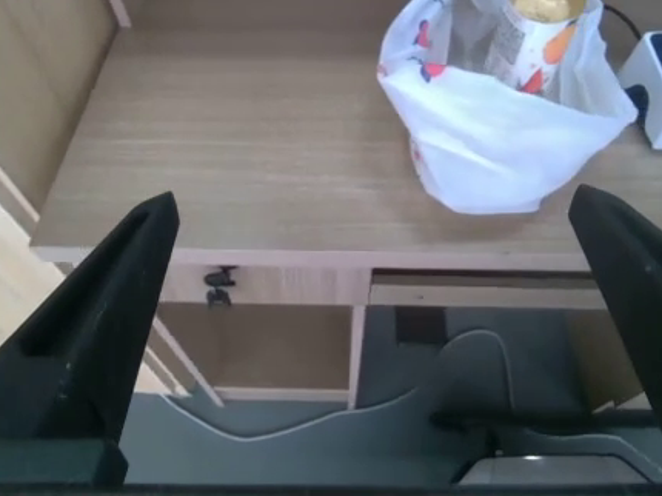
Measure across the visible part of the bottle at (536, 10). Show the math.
Physical size ≈ 6.3 cm
Edges: (506, 0), (574, 23)
Apparent size = √((574 − 506)² + (23 − 0)²) = 72 px
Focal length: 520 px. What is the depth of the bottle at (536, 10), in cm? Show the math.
Depth = focal length × physical size ÷ apparent size = 520 × 6.3 ÷ 72 = 45.5 cm
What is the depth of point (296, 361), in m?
1.015
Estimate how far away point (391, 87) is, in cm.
44.4
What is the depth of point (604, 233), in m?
0.115
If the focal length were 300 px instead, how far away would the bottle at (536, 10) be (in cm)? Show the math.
Depth = focal length × physical size ÷ apparent size = 300 × 6.3 ÷ 72 = 26.2 cm
